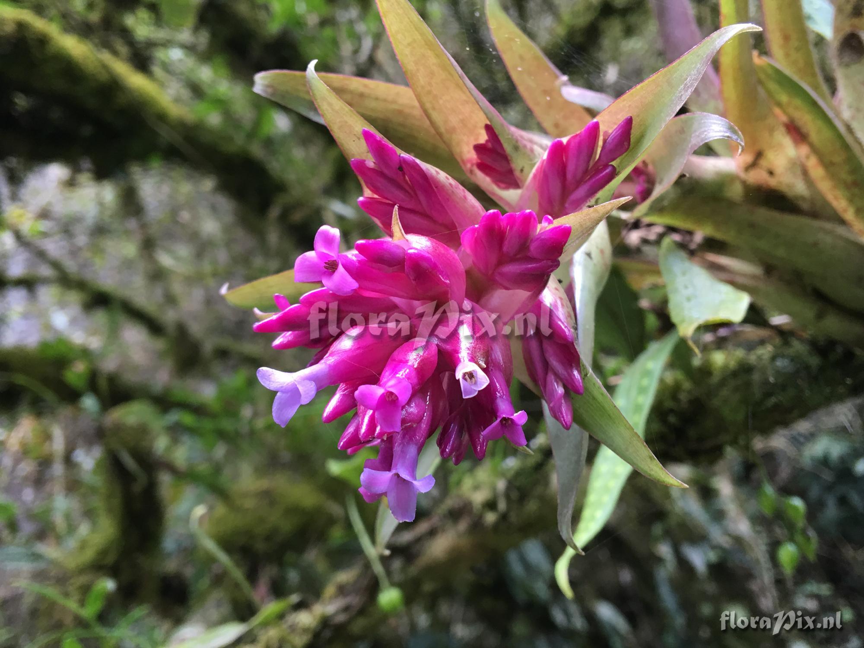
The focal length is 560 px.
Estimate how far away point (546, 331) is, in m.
0.11
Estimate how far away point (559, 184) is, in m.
0.12
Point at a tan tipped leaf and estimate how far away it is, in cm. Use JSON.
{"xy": [606, 460], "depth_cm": 16.6}
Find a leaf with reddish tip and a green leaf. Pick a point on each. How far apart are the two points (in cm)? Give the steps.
Leaf with reddish tip: pixel (369, 106), depth ≈ 14.0 cm
Green leaf: pixel (576, 438), depth ≈ 11.7 cm
Offset in the image plane ≈ 9.1 cm
Depth offset = 14.0 - 11.7 = 2.3 cm
Straight-line distance = √(offset in the image plane² + depth offset²) = √(9.1² + 2.3²) = 9.4 cm
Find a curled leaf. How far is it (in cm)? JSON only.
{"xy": [661, 98], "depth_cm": 10.8}
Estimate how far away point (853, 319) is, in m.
0.16
